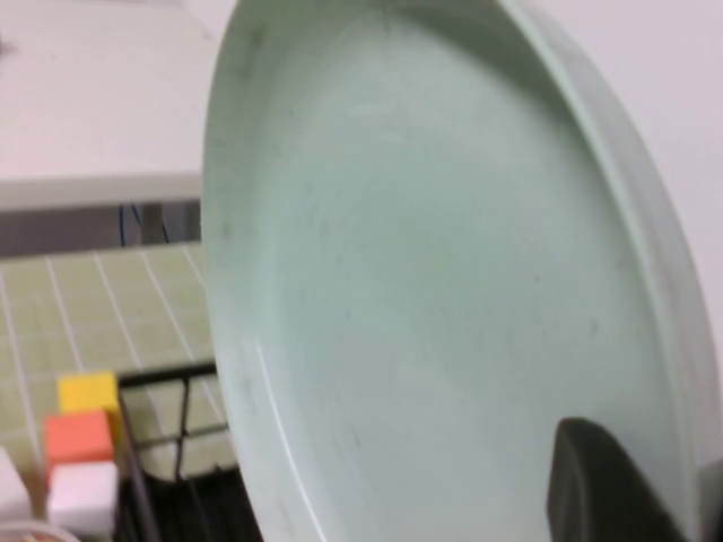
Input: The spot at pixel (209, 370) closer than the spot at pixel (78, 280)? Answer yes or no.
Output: yes
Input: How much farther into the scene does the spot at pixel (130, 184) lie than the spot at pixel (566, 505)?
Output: approximately 58.6 cm
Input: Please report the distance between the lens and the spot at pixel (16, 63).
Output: approximately 86.6 cm
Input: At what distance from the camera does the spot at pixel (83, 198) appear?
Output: approximately 67.8 cm
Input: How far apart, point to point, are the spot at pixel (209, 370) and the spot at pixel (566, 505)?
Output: approximately 29.2 cm
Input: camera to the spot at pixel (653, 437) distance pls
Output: approximately 11.0 cm
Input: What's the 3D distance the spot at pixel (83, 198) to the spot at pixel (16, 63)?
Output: approximately 31.3 cm
